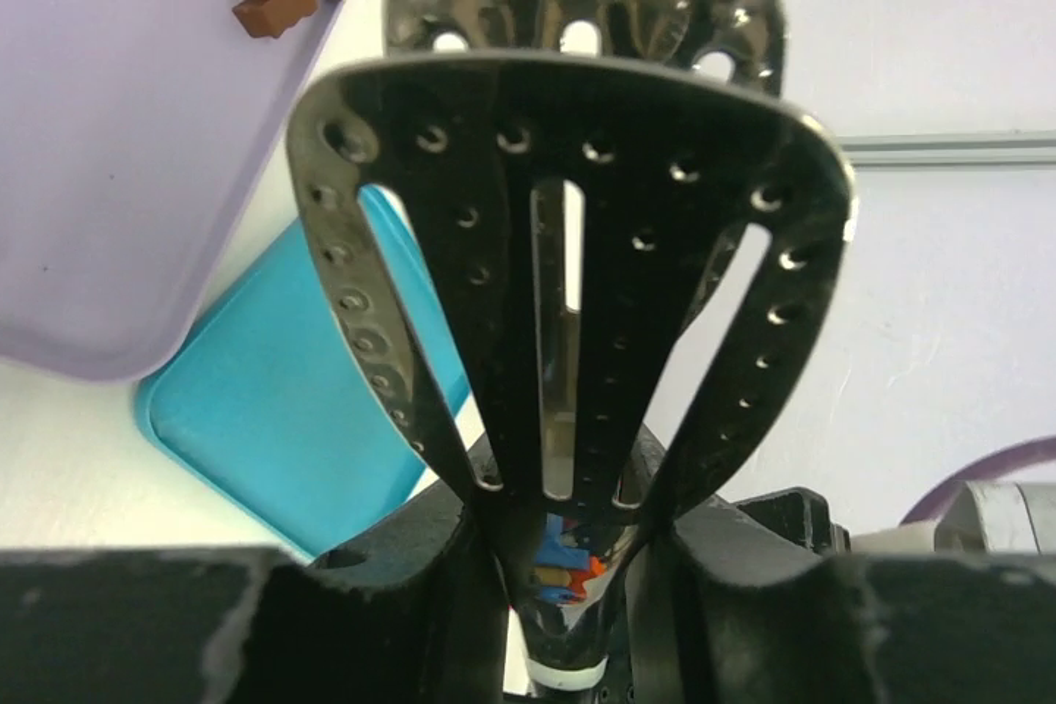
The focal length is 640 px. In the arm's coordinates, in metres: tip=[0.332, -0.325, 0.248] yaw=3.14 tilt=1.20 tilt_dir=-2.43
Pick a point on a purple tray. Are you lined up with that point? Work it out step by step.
Purple tray: at (123, 99)
Spot straight below the gripper: (58, 344)
Gap right in the picture: about 0.038 m
Gap up in the picture: about 0.098 m
Picture right, in the arm's axes = (cos(yaw), sin(yaw)) = (cos(3.14), sin(3.14)) = (-1.000, 0.002)
Picture up, in the arm's axes = (-sin(yaw), cos(yaw)) = (-0.002, -1.000)
Move = gap right * picture right + gap up * picture up = 0.038 * (-1.000, 0.002) + 0.098 * (-0.002, -1.000) = (-0.038, -0.098) m
New position = tip + move = (0.332, -0.325) + (-0.038, -0.098) = (0.294, -0.423) m
Length of the move = sqrt((-0.038)^2 + (-0.098)^2) = 0.105 m
Lined up (within 0.02 m)? 0.105 >= 0.02, so no
